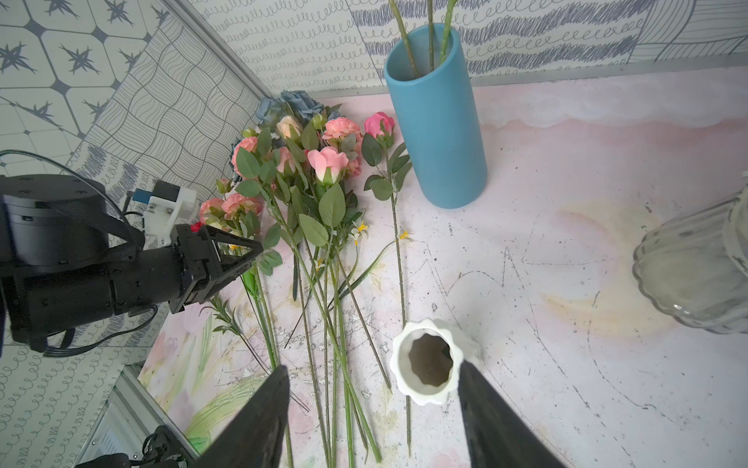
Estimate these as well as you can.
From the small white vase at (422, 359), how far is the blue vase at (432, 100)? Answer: about 207 mm
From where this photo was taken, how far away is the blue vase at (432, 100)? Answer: about 240 mm
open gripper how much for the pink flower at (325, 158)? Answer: about 55 mm
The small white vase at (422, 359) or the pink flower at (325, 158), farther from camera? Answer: the pink flower
